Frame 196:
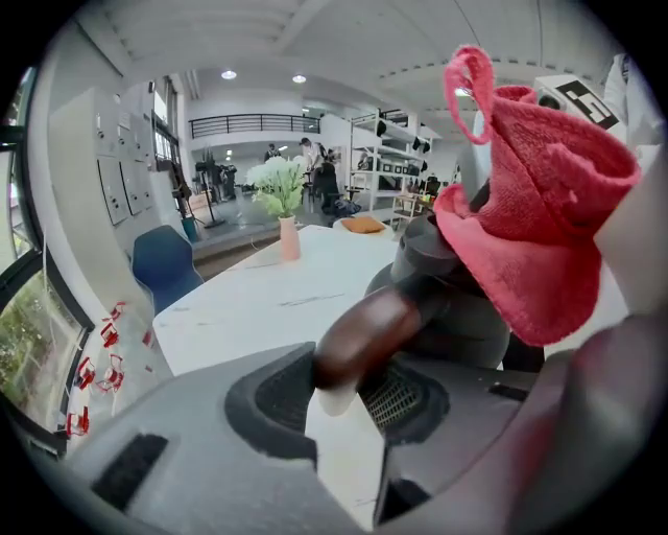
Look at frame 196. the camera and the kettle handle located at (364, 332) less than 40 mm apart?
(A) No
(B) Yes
A

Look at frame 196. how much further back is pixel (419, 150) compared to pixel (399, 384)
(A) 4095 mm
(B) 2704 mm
B

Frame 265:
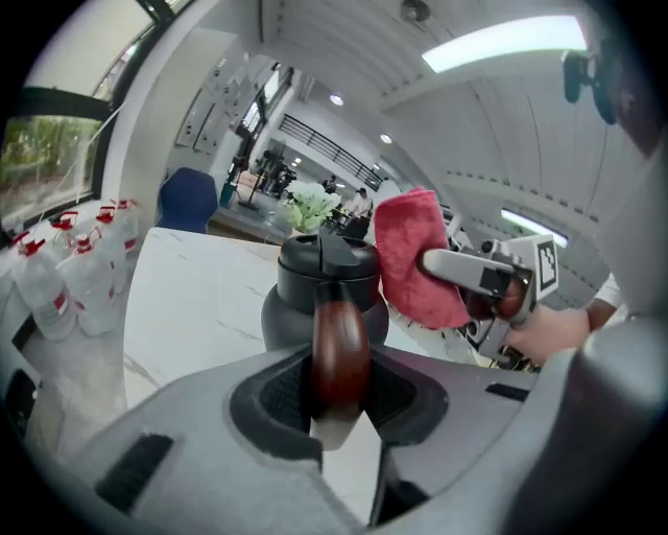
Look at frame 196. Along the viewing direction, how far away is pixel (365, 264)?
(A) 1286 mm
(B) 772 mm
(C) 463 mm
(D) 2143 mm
C

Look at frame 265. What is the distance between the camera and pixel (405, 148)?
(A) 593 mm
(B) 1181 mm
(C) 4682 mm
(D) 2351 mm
D

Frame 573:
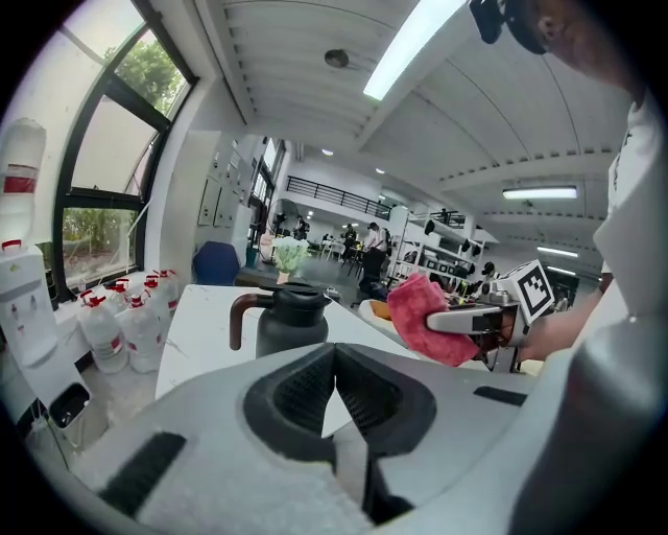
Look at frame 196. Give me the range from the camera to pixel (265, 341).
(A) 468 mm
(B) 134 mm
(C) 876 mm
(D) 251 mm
D

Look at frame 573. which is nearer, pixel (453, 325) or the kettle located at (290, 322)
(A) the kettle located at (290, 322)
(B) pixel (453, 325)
B

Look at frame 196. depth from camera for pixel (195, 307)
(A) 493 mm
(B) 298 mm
B

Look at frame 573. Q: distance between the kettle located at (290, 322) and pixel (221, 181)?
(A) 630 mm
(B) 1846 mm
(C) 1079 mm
B

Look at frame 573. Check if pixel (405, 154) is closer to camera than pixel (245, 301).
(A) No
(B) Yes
A

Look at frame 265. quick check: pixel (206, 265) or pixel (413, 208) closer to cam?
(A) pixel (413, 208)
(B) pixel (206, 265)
A

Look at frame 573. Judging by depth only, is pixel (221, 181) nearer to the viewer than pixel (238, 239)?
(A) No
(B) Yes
B

